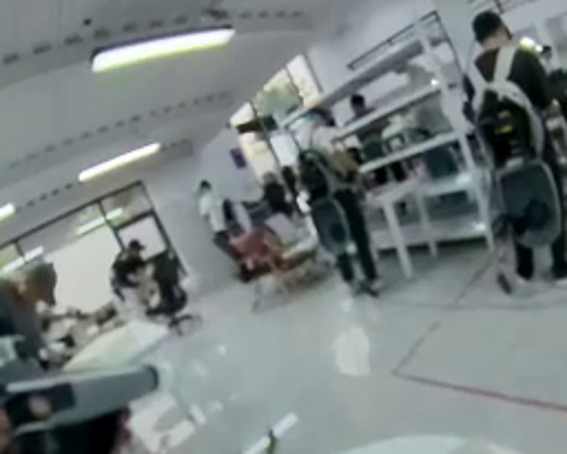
What's the depth to the spot at column 220, row 379? ~2.49 meters.
So which is further, the spot at column 408, row 311 or the spot at column 280, row 63? The spot at column 280, row 63.
Could you check which is nearer to the camera, the spot at column 182, row 100 or the spot at column 497, row 169? The spot at column 497, row 169.
Judging from the image, how far is the spot at column 408, row 311 from the spot at column 497, row 169? ~1.13 meters.
For the log: distance between the spot at column 182, row 100 and the spot at column 220, row 379? ~3.93 meters.
what is distance of the spot at column 450, row 404 to the camera ~1.26 meters.
